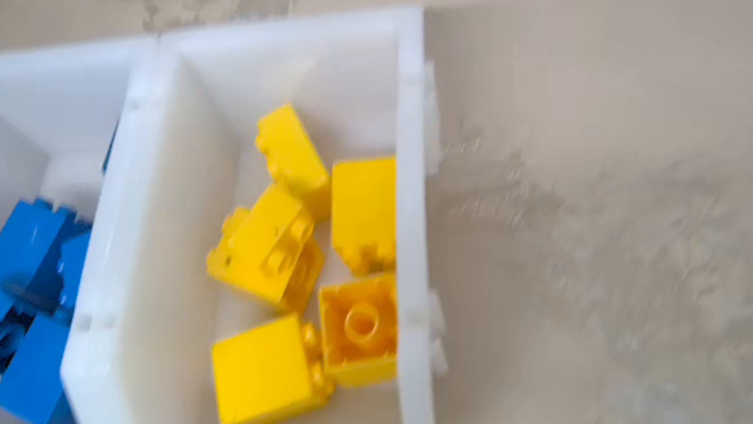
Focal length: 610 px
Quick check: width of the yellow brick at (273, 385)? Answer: approximately 44mm
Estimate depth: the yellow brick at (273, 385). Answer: approximately 241mm
